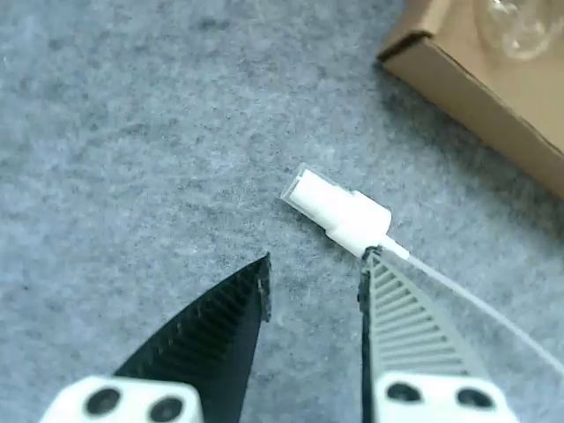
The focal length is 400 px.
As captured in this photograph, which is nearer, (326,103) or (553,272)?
(326,103)

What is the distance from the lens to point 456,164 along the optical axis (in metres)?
0.177

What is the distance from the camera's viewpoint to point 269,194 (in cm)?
17.0

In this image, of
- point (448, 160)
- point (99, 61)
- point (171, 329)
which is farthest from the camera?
point (448, 160)

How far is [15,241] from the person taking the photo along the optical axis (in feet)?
0.524

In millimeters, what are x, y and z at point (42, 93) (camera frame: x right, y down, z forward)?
(-92, -46, 154)

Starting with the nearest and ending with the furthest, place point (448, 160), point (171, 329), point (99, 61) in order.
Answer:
point (171, 329) → point (99, 61) → point (448, 160)

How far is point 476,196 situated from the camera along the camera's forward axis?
0.593 feet

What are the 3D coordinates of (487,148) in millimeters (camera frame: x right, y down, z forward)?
(92, -28, 178)

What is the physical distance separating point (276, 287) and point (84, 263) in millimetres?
81

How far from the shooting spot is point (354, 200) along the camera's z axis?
6.45 inches

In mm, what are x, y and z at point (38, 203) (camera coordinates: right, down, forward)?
(-96, -4, 159)

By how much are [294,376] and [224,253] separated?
0.067m

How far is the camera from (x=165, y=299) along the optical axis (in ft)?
0.561

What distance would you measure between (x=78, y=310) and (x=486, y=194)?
0.185 meters

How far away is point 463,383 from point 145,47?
0.153 metres

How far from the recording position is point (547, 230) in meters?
0.188

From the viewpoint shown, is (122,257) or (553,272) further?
(553,272)

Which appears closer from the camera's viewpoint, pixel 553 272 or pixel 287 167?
pixel 287 167

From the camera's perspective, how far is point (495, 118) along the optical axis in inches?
5.78

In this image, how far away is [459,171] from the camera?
178mm

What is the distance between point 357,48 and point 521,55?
72 mm

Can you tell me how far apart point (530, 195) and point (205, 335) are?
0.535ft
